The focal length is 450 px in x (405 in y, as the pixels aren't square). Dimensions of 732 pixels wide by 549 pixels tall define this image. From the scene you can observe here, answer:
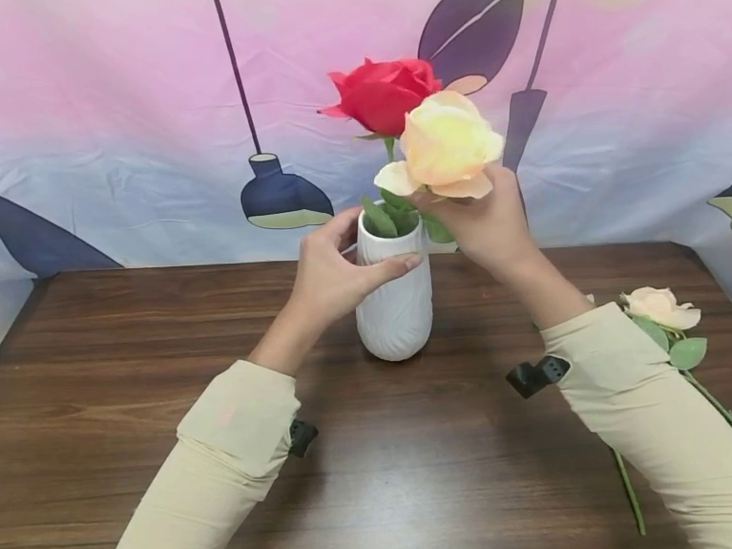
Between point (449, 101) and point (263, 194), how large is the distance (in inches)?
12.72

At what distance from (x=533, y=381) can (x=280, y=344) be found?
0.213 meters

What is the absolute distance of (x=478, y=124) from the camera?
0.295 meters

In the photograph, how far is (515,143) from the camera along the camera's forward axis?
20.99 inches

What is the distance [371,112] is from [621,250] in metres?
0.575

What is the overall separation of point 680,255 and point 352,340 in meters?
0.527

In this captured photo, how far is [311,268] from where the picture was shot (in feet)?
1.267

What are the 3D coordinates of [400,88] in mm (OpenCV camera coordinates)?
(24, -140, 306)

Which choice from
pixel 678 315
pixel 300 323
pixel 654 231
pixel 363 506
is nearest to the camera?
pixel 300 323

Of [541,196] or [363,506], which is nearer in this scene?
[363,506]

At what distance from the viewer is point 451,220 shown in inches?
13.55

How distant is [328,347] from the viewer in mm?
587

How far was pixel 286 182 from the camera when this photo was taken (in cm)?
54.9

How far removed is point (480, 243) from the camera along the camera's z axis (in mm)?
334

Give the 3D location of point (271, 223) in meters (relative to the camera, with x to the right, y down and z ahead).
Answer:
(-0.125, -0.076, 0.612)

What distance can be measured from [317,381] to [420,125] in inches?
14.99

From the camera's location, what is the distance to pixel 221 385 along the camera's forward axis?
1.121 feet

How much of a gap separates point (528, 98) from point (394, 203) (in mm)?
236

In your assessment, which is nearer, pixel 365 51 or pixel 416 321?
pixel 365 51

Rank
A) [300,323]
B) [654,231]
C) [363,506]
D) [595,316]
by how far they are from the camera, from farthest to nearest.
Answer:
[654,231] → [363,506] → [300,323] → [595,316]

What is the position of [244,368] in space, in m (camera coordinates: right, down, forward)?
(-0.092, 0.080, 0.351)

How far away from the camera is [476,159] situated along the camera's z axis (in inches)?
11.62

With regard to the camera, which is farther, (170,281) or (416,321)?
(170,281)
